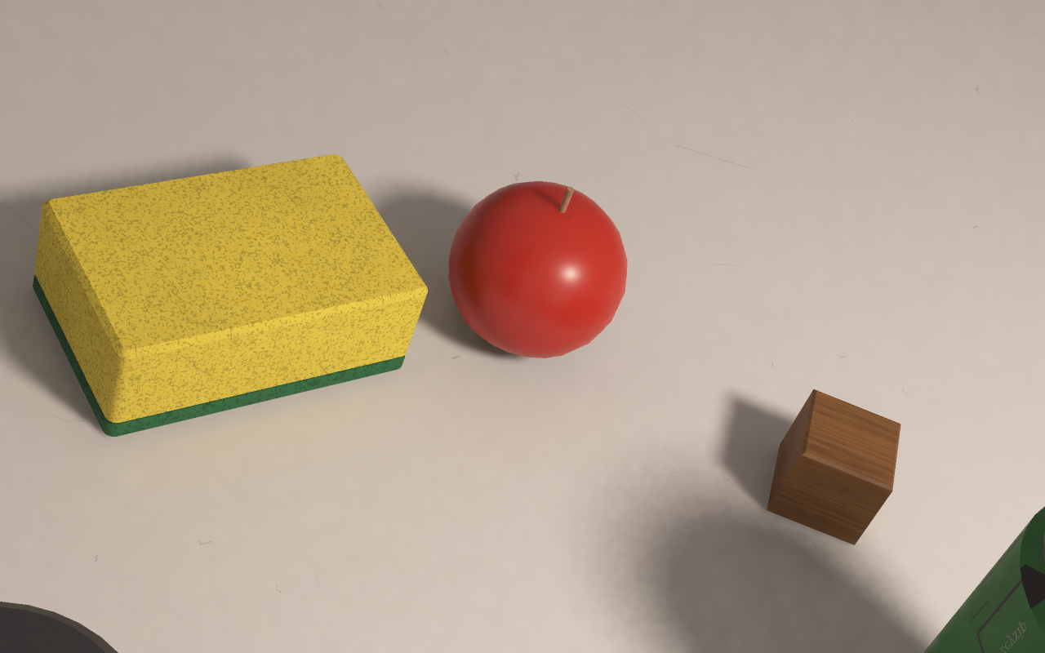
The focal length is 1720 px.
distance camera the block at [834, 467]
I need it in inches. 23.2 inches.
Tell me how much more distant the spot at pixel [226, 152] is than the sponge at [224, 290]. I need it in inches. 4.2 inches.
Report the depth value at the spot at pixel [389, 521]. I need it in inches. 22.1 inches.
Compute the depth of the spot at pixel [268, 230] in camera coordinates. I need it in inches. 22.8 inches.
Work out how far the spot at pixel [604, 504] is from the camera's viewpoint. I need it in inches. 23.3 inches.
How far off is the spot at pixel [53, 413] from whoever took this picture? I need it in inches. 21.7 inches.
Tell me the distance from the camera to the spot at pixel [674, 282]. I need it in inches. 26.8 inches.
